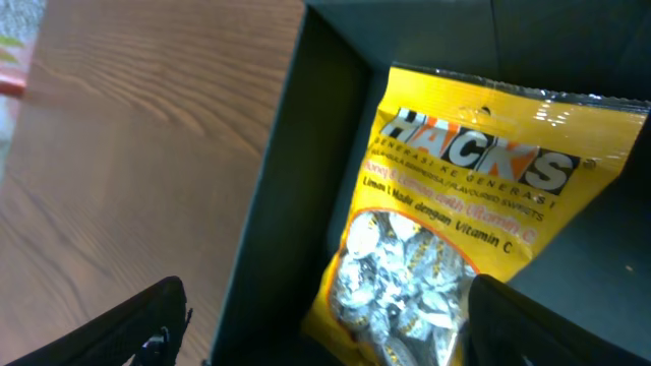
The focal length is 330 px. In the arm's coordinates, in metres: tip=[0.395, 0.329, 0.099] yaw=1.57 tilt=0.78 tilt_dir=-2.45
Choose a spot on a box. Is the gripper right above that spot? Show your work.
Box: at (275, 203)
Going straight down, the gripper lands at: (404, 274)
Error right in the image ≈ -0.053 m
Error up in the image ≈ 0.033 m
Image right, in the arm's axes = (cos(yaw), sin(yaw)) = (cos(1.57), sin(1.57)) = (0.001, 1.000)
Image up, in the arm's axes = (-sin(yaw), cos(yaw)) = (-1.000, 0.001)
Move = error right × image right + error up × image up = -0.053 × (0.001, 1.000) + 0.033 × (-1.000, 0.001) = (-0.033, -0.053) m
Goal = tip + move = (0.395, 0.329) + (-0.033, -0.053) = (0.362, 0.276) m
Length of the move = √((-0.033)² + (-0.053)²) = 0.062 m
Lined up (within 0.02 m)? 0.062 ≥ 0.02, so no
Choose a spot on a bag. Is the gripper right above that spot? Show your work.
Bag: at (459, 234)
Going straight down, the gripper lands at: (404, 274)
Error right in the image ≈ 0.025 m
Error up in the image ≈ 0.019 m
Image right, in the arm's axes = (cos(yaw), sin(yaw)) = (cos(1.57), sin(1.57)) = (0.001, 1.000)
Image up, in the arm's axes = (-sin(yaw), cos(yaw)) = (-1.000, 0.001)
Move = error right × image right + error up × image up = 0.025 × (0.001, 1.000) + 0.019 × (-1.000, 0.001) = (-0.019, 0.025) m
Goal = tip + move = (0.395, 0.329) + (-0.019, 0.025) = (0.376, 0.354) m
Length of the move = √((-0.019)² + 0.025²) = 0.031 m
Lined up (within 0.02 m)? 0.031 ≥ 0.02, so no
